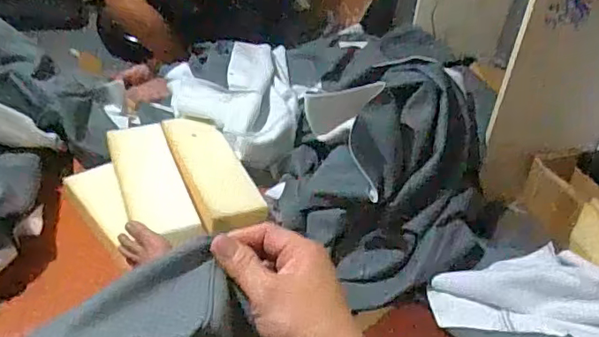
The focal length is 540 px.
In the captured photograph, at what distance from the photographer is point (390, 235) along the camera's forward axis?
3.420 ft

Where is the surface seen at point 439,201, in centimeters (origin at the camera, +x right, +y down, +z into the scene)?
(27.6, 6.5, 106.9)

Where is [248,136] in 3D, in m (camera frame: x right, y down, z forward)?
(-0.111, -0.070, 1.186)

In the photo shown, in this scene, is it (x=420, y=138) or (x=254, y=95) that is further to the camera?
(x=254, y=95)

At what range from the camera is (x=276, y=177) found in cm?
121.0

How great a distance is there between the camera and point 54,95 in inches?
47.38

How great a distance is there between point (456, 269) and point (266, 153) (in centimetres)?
46.6

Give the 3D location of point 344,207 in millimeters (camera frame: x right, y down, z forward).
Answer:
(87, 77, 1057)

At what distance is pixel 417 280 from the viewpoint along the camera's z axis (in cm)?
103.8

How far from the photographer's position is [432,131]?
42.28 inches

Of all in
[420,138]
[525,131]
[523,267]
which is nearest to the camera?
[523,267]

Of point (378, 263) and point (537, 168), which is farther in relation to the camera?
point (537, 168)

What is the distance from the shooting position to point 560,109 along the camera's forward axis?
44.81 inches

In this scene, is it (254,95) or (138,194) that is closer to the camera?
(138,194)

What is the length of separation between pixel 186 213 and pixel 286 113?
32.4 centimetres

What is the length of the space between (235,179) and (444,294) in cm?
46.1

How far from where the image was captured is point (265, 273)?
37.9cm

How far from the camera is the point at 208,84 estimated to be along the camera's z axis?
1.258 metres

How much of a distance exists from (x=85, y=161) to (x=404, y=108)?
72.1cm

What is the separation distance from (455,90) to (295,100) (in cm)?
34.9

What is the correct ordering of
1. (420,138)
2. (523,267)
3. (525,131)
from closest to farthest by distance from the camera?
1. (523,267)
2. (420,138)
3. (525,131)

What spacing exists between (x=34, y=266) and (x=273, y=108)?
57.5cm

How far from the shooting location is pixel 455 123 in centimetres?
112.2
